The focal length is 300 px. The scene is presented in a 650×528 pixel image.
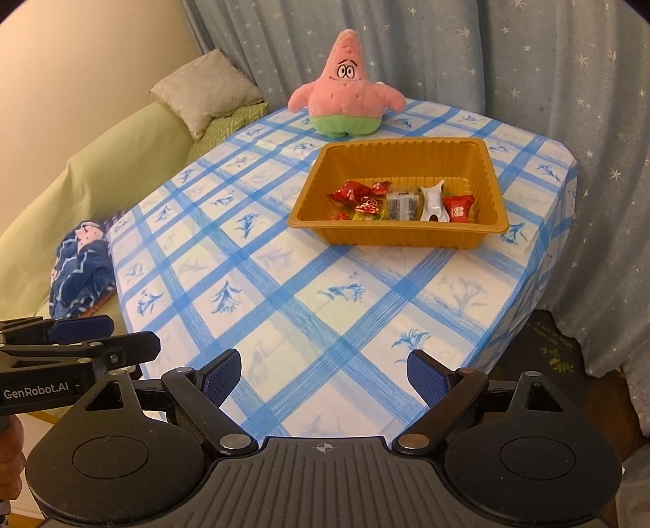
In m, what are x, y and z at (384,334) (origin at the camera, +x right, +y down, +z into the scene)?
(0.066, 0.058, 0.327)

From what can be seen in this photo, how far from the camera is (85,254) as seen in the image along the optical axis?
0.922m

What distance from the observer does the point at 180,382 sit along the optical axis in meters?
0.082

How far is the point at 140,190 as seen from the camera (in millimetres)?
1288

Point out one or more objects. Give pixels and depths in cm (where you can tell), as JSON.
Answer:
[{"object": "clear packet", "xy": [401, 206]}, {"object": "blue checked cloth", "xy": [284, 284], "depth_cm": 40.5}, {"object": "pink star plush toy", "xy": [345, 94], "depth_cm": 52.6}, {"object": "white packet", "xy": [434, 202], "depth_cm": 39.8}, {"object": "orange plastic tray", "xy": [493, 178], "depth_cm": 34.4}, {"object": "red packet", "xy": [459, 209], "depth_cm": 37.1}]

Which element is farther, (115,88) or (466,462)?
(115,88)

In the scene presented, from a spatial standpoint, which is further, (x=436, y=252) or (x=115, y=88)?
(x=115, y=88)

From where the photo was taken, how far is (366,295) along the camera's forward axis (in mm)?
365

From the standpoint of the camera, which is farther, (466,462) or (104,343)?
(104,343)

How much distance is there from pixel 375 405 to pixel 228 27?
1.650 metres

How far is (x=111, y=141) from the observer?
1.113m

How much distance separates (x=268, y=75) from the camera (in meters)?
1.200

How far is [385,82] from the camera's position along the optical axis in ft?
2.657

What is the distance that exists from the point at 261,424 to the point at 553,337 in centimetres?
115.1

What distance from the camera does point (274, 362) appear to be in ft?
1.100

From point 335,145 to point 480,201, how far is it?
25.6 cm

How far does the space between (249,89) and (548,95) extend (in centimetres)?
133.3

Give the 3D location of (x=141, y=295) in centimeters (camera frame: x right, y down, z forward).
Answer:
(-31.8, 2.6, 46.2)
